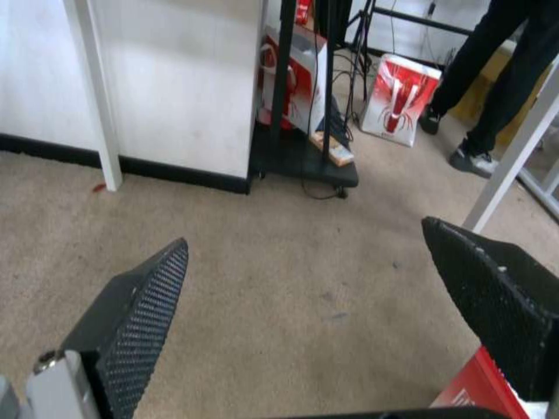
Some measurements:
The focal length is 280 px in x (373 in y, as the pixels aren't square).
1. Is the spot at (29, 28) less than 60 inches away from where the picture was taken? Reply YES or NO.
YES
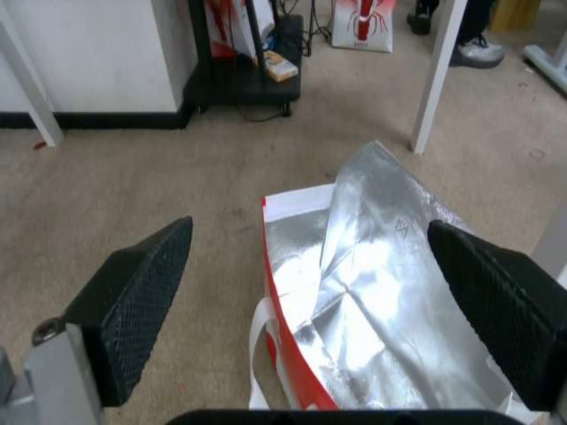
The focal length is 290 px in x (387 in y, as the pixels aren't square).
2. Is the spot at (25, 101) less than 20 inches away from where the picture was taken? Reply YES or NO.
NO
